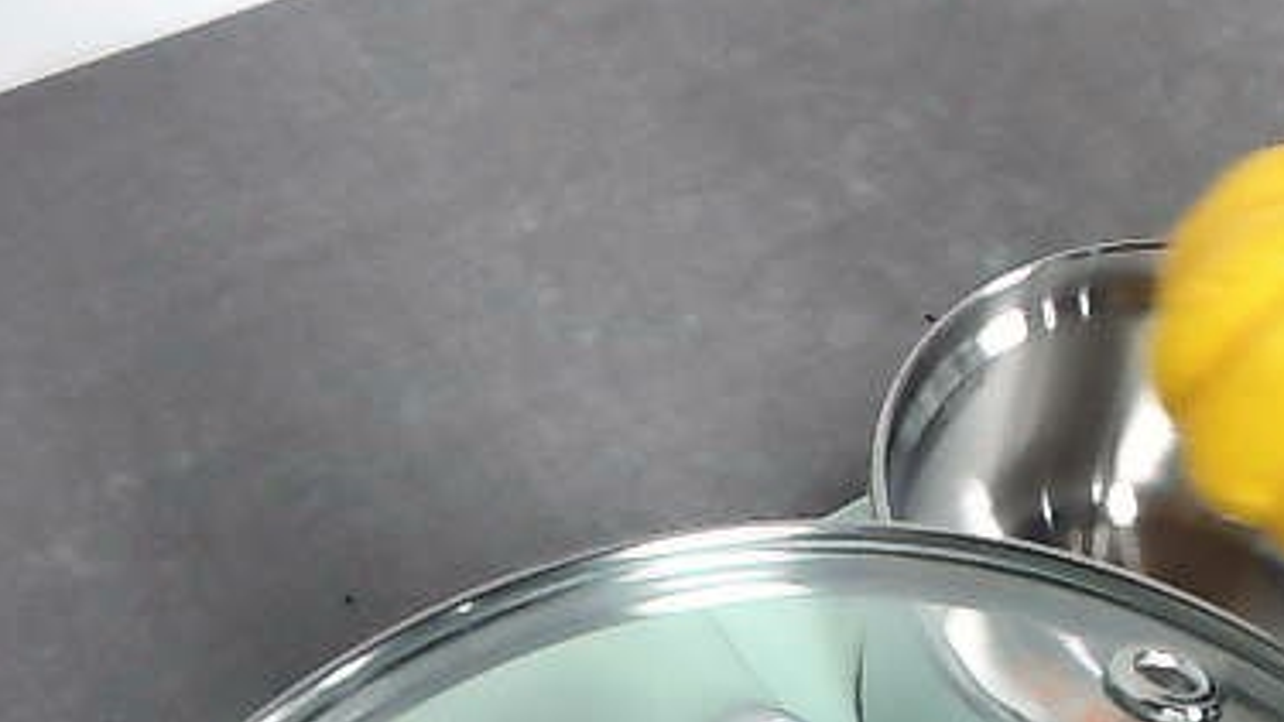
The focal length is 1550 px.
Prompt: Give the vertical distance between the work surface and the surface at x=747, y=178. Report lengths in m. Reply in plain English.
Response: It's 0.000 m up.

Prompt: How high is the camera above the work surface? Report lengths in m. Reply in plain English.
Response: The camera is at 0.408 m.

